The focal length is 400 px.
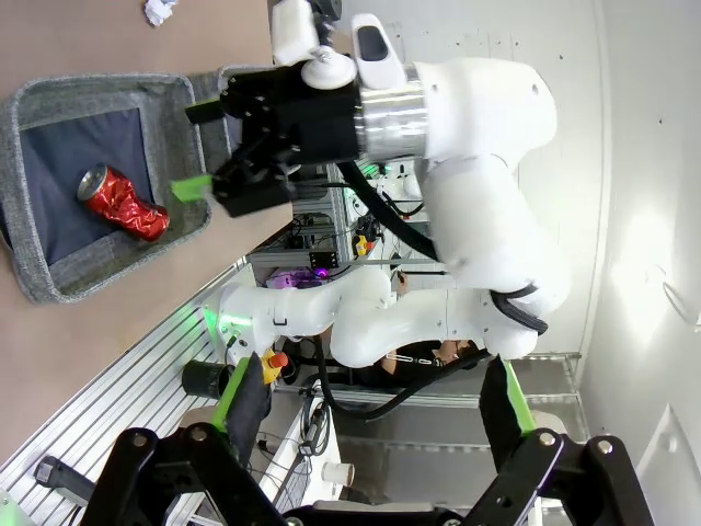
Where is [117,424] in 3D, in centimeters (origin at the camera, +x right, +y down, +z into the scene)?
(-36.7, 24.9, 54.1)

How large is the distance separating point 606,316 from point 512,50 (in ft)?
6.86

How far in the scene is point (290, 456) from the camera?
3.198 feet

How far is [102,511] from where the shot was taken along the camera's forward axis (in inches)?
2.54

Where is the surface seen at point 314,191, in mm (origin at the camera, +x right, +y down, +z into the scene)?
(-125, -351, 1714)

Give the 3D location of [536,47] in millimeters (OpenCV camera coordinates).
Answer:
(1366, -1585, 2276)

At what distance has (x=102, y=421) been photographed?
1.679ft

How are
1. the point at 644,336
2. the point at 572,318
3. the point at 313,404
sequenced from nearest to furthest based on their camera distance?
the point at 313,404 → the point at 644,336 → the point at 572,318

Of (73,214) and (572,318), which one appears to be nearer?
(73,214)

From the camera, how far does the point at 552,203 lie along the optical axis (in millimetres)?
2670

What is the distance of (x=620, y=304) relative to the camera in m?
2.37

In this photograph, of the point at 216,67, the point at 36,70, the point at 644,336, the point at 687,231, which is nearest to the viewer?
the point at 36,70

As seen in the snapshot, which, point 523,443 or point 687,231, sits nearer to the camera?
point 523,443

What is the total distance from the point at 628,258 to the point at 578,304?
2.313ft

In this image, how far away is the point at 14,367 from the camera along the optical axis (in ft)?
1.07

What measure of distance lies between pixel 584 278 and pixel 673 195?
3.937ft

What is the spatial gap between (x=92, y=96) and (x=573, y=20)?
306.6 centimetres

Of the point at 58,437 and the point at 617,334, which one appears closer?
the point at 58,437

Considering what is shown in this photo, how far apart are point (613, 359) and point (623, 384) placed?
233mm

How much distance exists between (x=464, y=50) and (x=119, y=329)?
2.77m

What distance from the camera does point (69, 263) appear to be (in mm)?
399

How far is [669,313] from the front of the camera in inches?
68.96

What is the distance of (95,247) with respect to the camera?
1.426 feet
